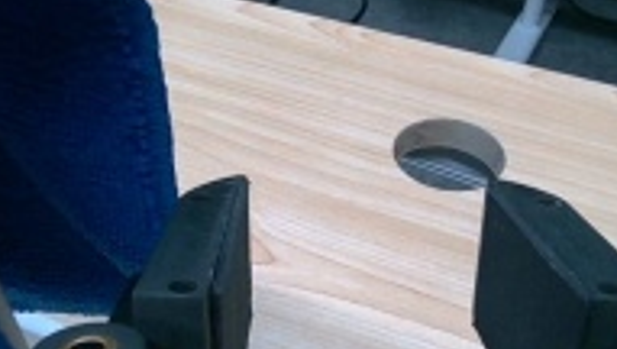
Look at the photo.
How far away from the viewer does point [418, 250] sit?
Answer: 27.4 cm
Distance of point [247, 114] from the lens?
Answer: 33.7 cm
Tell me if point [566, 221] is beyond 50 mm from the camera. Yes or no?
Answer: yes
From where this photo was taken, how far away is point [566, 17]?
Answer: 164.5 cm
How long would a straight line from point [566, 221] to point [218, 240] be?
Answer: 4.6 cm
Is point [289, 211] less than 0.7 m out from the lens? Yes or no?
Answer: yes
